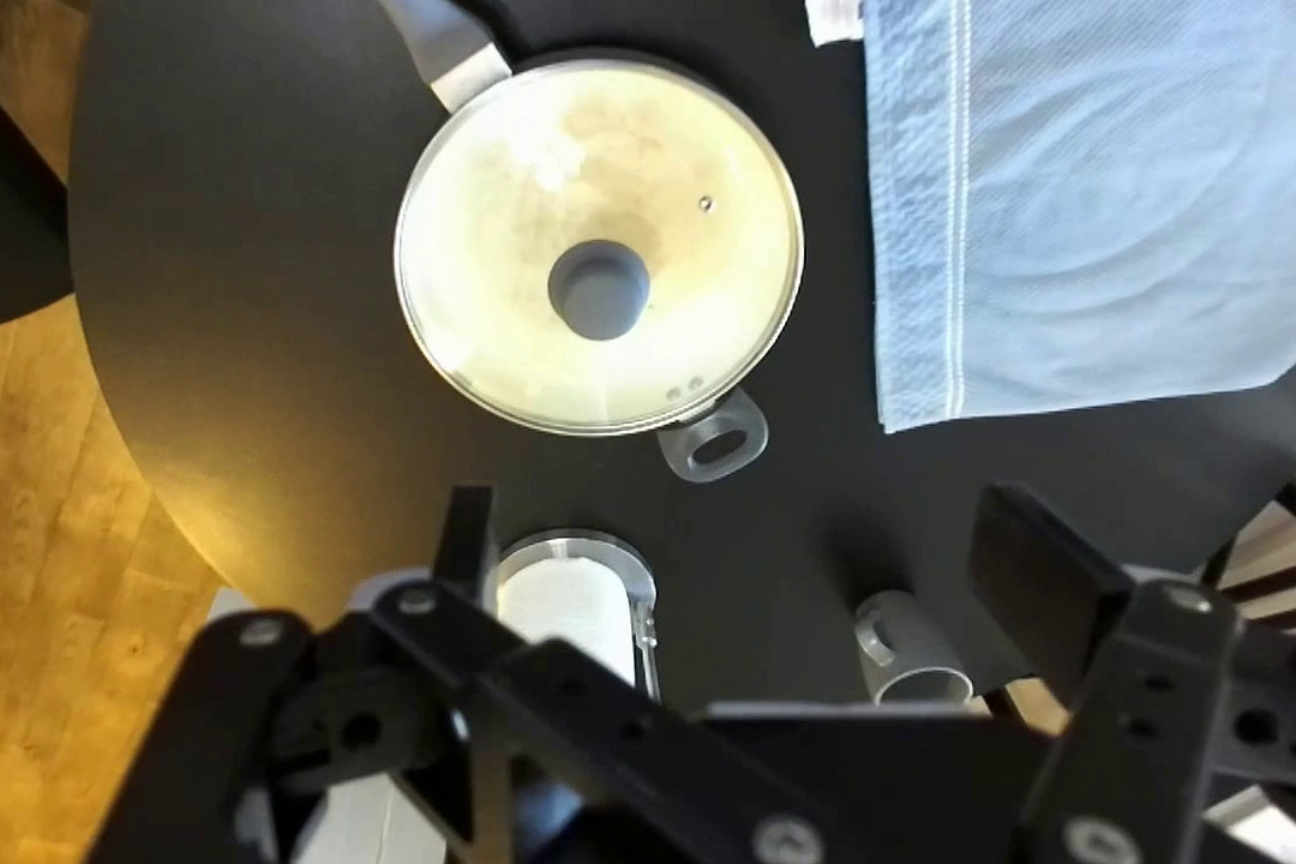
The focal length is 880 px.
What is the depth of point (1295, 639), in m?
0.12
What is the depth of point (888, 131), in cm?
59.5
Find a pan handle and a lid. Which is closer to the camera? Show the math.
Pan handle: pixel (437, 41), depth: about 53.0 cm
Lid: pixel (496, 299), depth: about 65.0 cm
Compare the depths: 53.0 < 65.0
Closer: pan handle
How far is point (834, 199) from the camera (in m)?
0.63
